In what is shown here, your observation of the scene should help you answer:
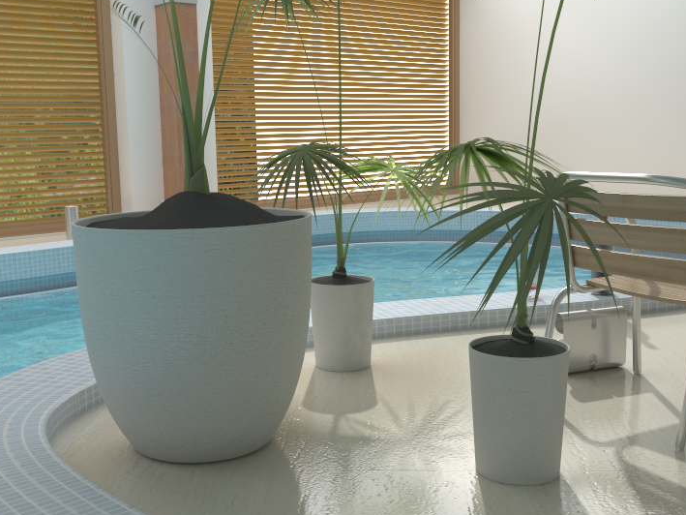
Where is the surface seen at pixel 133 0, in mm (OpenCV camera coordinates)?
(-2059, -2518, 8333)

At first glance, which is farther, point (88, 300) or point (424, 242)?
point (424, 242)

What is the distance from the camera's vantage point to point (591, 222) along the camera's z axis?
2.67m

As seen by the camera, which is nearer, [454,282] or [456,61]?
[454,282]

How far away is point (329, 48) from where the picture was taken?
10.7 metres

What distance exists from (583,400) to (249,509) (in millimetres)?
1280

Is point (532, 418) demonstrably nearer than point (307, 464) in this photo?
Yes

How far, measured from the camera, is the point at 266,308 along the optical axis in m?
2.16

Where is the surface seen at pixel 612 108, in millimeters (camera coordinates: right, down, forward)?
(3221, -1775, 10467)

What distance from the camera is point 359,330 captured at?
10.3 feet

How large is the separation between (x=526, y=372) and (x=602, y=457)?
43cm

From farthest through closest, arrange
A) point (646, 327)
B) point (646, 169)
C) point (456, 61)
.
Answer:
point (456, 61)
point (646, 169)
point (646, 327)

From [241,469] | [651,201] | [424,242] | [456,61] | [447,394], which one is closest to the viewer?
[241,469]

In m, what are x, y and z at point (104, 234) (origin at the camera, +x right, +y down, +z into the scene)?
(-0.59, -0.06, 2.10)

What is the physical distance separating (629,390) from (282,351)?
4.26 ft

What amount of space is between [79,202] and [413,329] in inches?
228

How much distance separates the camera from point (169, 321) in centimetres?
208

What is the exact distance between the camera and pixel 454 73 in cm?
1202

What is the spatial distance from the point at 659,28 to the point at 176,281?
9219 millimetres

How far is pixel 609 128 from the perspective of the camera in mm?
10526

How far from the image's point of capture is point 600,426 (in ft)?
8.34

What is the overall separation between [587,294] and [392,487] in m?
2.32

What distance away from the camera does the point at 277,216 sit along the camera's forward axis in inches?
98.0
